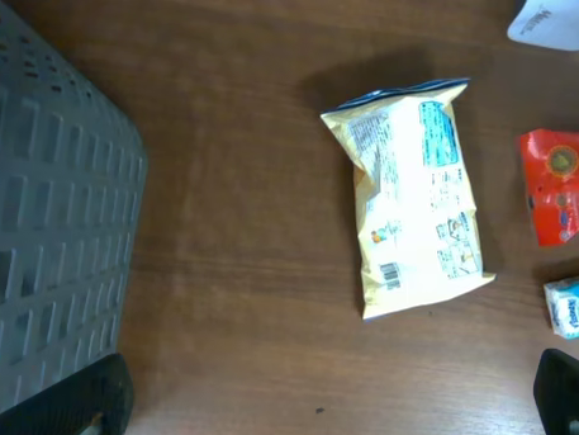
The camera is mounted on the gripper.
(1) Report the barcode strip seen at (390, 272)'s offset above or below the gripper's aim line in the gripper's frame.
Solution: Down 13.4 cm.
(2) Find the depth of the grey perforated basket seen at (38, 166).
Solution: 21.4 cm.
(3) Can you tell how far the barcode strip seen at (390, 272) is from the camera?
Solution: 38.7 cm.
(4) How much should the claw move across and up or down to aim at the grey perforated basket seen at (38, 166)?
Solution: Left 15.7 cm / up 0.8 cm.
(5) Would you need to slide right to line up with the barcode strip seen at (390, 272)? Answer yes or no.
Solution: Yes.
